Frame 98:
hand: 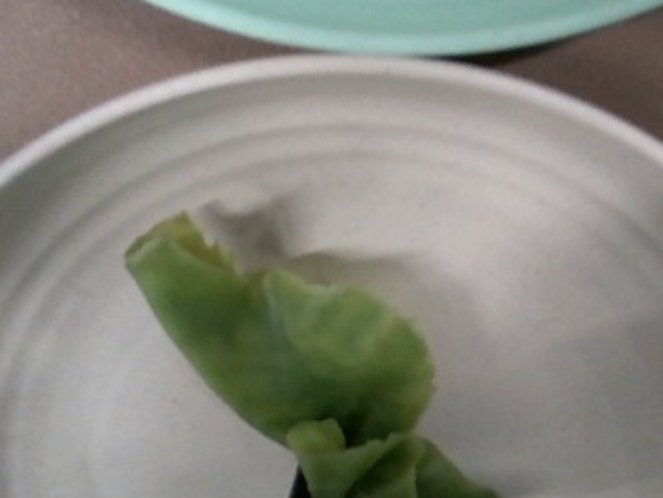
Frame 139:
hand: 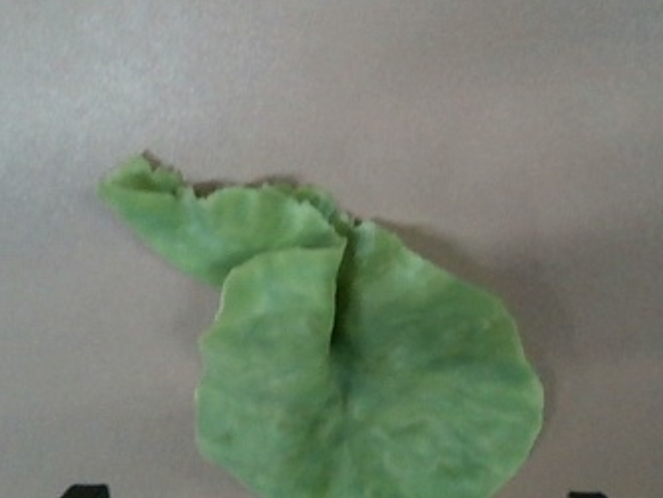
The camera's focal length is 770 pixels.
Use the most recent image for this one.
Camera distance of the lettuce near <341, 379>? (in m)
About 0.235 meters.
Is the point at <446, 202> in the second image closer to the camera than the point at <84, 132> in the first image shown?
No.
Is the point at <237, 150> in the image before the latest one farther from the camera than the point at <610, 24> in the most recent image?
No.
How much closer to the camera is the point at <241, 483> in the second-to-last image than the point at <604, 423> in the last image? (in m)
0.073 meters.
